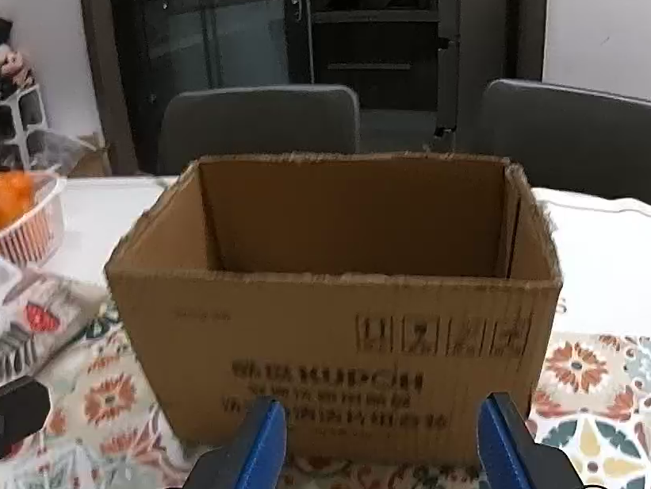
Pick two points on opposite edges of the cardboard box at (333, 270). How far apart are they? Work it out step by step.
Physical span ≈ 20.0 cm
Edge pixels: (327, 455), (337, 156)
Apparent span = √((337 − 327)² + (455 − 156)²) = 299 px
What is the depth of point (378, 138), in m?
2.826
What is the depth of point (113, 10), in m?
1.409
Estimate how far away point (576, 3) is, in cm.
112.8
